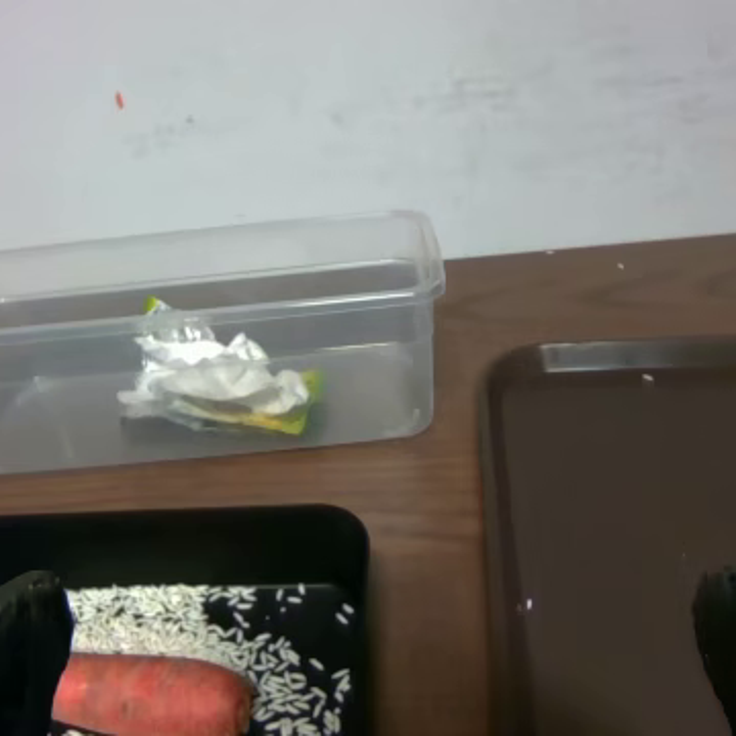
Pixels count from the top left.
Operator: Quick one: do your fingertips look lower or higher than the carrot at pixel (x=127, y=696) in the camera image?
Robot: higher
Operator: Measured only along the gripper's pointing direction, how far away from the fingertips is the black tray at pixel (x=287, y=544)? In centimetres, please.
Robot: approximately 16.7 centimetres
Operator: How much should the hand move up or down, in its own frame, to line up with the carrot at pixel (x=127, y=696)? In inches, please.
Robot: down: 5.4 inches
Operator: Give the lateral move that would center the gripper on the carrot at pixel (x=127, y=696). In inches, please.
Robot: left: 3.6 inches
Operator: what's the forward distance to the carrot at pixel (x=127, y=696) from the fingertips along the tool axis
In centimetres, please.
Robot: approximately 9.0 centimetres
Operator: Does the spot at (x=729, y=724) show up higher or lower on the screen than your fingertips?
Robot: lower
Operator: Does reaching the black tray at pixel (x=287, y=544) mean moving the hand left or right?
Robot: left
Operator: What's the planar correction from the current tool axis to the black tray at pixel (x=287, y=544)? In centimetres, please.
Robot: left: 4.3 centimetres / down: 13.3 centimetres
